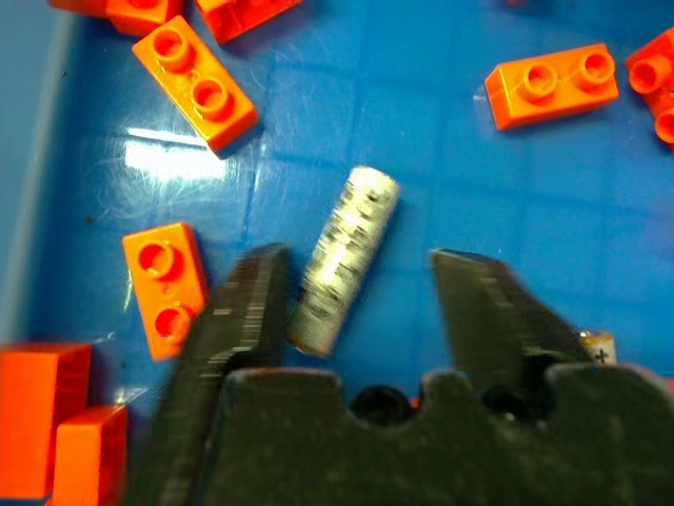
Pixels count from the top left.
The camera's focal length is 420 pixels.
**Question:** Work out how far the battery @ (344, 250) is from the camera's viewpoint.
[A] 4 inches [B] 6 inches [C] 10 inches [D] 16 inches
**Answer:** A

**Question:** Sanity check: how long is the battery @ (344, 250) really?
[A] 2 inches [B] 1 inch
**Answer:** A

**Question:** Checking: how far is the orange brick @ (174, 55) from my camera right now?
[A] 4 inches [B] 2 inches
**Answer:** A

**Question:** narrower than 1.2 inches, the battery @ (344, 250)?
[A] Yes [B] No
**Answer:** A

